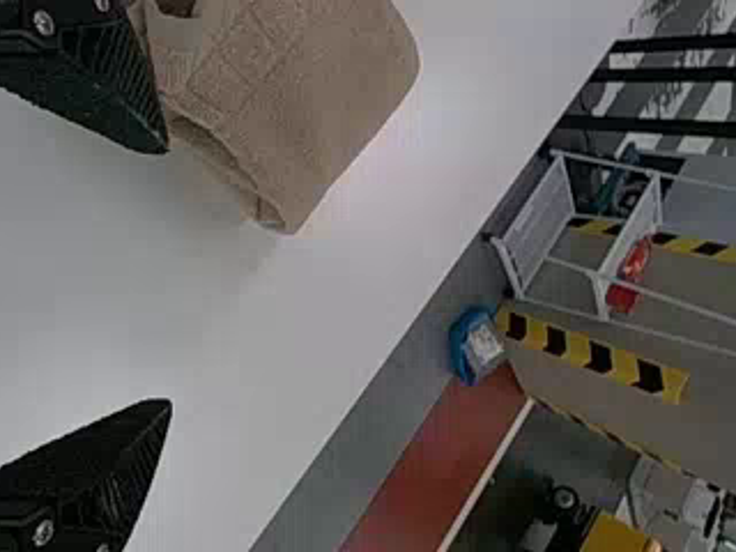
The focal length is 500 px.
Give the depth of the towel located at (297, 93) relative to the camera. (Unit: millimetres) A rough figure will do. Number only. 292
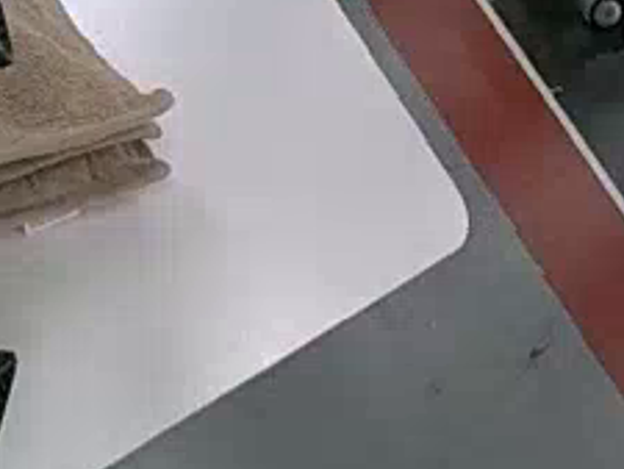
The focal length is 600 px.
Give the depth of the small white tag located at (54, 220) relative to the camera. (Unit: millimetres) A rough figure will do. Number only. 251
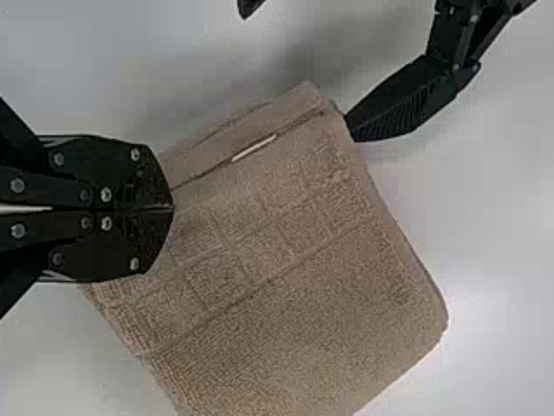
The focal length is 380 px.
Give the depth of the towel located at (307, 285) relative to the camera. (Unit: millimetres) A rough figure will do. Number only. 237
